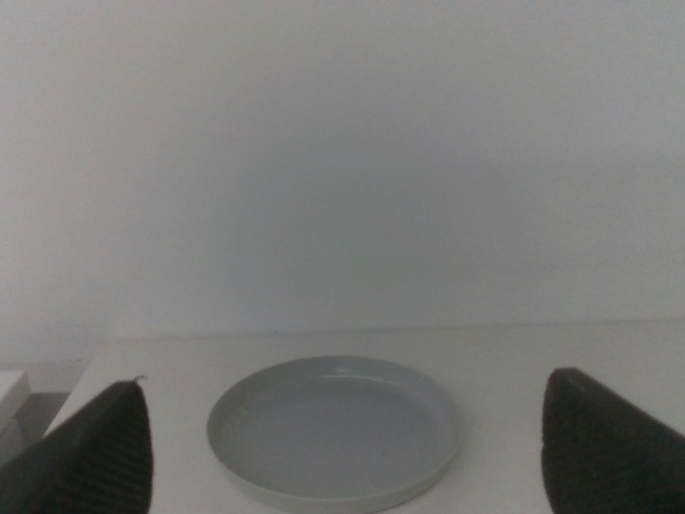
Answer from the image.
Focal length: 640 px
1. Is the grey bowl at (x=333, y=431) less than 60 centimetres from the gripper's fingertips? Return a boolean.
true
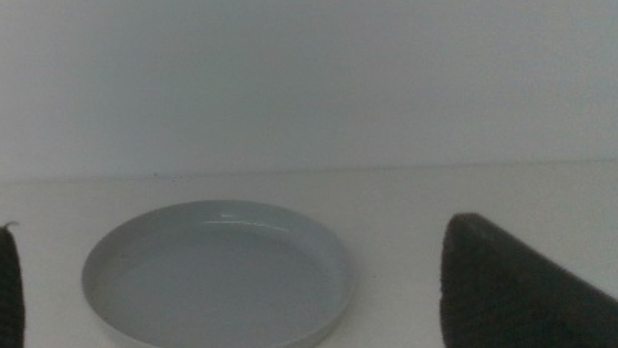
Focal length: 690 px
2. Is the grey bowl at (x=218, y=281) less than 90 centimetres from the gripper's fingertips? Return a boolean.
true
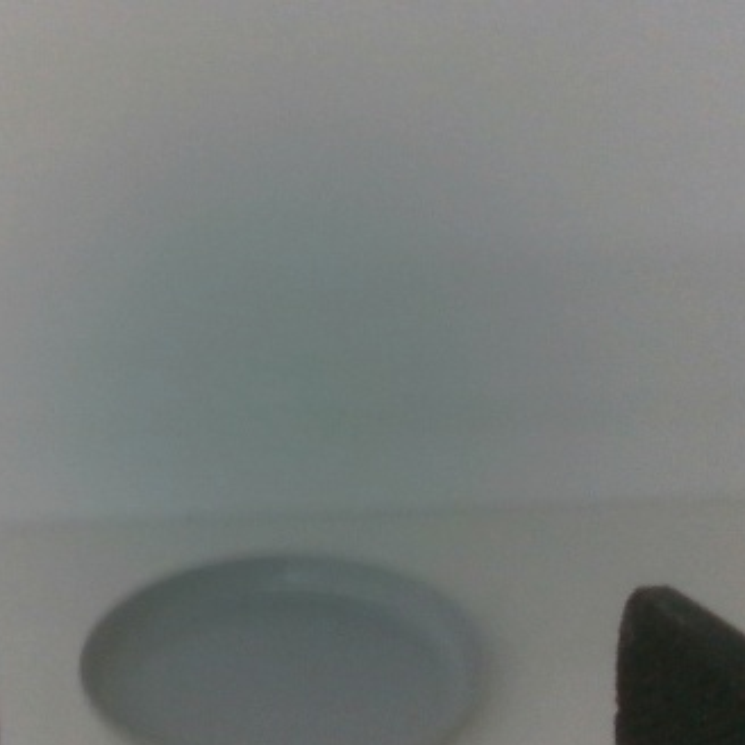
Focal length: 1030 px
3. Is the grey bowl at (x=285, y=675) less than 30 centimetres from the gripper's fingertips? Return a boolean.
false
